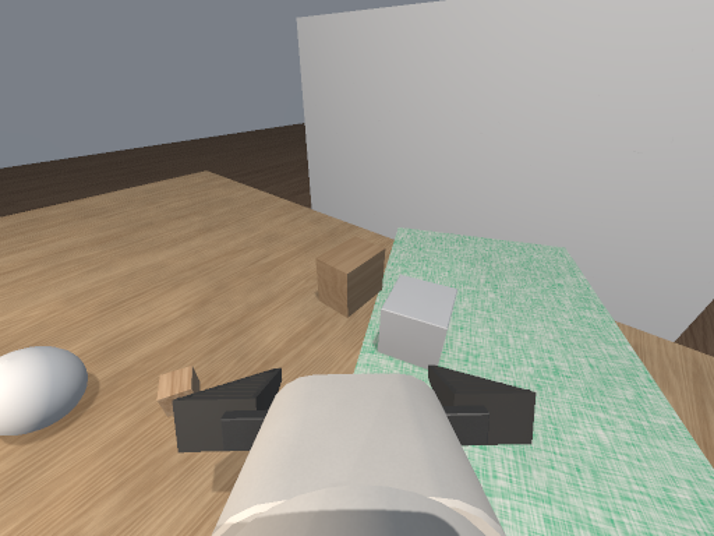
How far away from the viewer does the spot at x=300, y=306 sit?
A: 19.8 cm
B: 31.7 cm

B

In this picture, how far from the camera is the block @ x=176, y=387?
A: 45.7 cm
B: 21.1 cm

B

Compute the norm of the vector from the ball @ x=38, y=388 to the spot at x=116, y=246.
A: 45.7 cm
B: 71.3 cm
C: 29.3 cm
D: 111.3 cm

C

